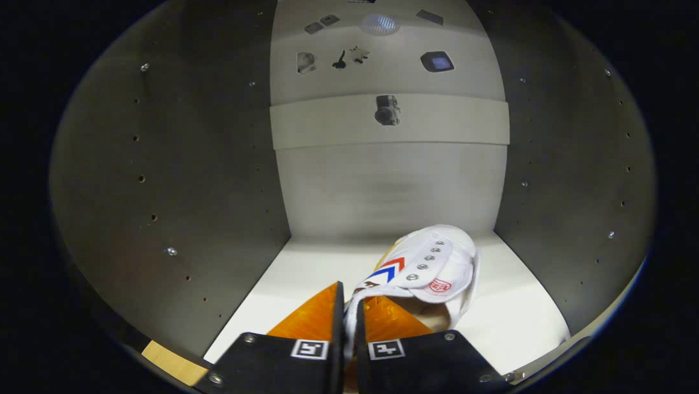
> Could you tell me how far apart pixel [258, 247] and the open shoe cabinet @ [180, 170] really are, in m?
0.144
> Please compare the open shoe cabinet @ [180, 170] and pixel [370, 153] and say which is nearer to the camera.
open shoe cabinet @ [180, 170]
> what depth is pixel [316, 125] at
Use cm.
25.6
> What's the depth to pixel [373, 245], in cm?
28.1
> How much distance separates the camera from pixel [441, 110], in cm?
22.7
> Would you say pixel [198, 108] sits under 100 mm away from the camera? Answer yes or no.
no
